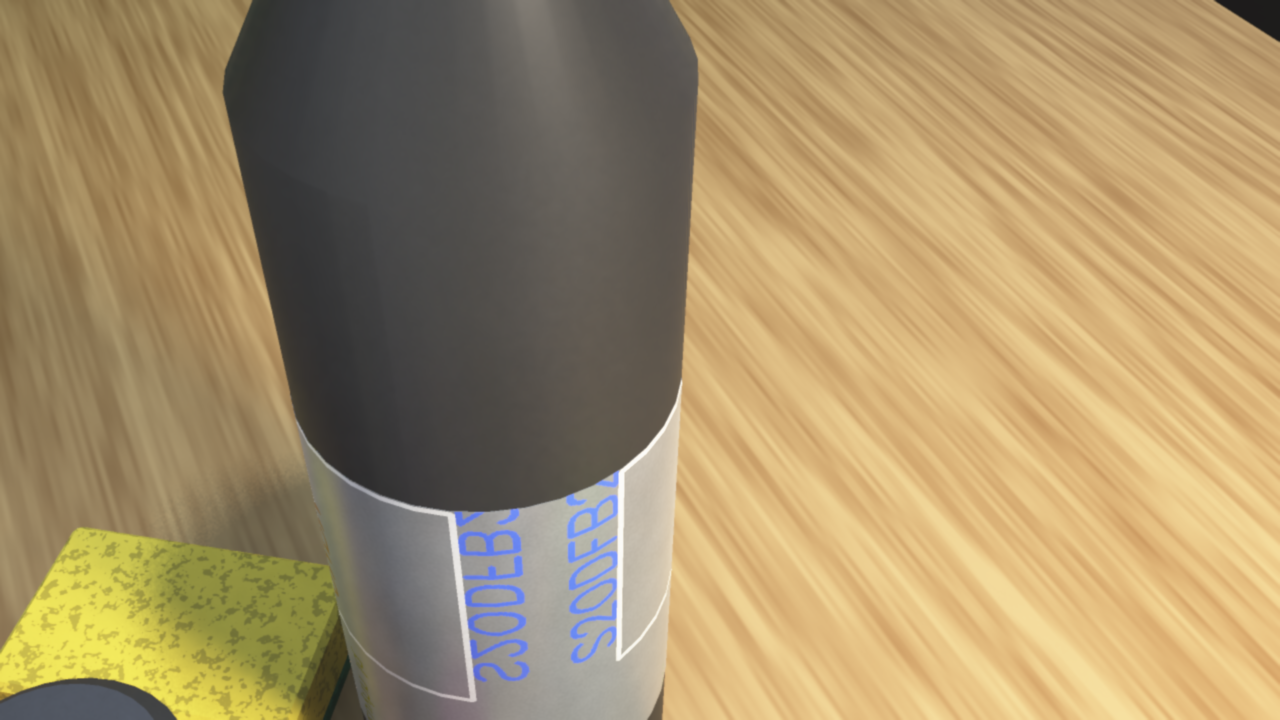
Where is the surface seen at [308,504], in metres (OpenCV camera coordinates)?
(-0.116, 0.051, 0.479)

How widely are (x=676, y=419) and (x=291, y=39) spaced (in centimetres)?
12.4

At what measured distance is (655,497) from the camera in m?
0.309

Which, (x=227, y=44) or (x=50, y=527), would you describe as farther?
(x=227, y=44)

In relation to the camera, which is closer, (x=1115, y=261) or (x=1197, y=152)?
(x=1115, y=261)

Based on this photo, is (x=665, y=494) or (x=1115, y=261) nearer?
(x=665, y=494)

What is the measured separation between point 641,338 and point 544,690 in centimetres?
10.5

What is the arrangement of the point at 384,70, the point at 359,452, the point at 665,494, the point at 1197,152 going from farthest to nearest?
the point at 1197,152 > the point at 665,494 > the point at 359,452 > the point at 384,70

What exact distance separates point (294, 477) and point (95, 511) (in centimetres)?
6.8

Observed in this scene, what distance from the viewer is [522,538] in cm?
28.5

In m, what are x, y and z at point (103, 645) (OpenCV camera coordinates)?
(-0.157, 0.083, 0.399)

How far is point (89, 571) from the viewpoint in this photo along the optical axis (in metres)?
0.418

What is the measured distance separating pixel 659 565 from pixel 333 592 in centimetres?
13.0

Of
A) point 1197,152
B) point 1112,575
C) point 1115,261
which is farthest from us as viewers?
point 1197,152

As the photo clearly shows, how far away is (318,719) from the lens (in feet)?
1.327

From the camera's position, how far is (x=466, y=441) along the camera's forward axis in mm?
263

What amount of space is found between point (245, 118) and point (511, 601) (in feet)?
0.396

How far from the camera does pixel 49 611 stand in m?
0.407

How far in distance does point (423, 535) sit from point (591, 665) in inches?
2.60

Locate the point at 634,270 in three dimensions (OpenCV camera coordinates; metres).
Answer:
(-0.001, -0.017, 0.252)

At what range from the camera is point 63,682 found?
0.273 metres

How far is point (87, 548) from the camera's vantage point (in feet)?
1.393

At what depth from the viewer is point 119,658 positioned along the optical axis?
1.299 ft
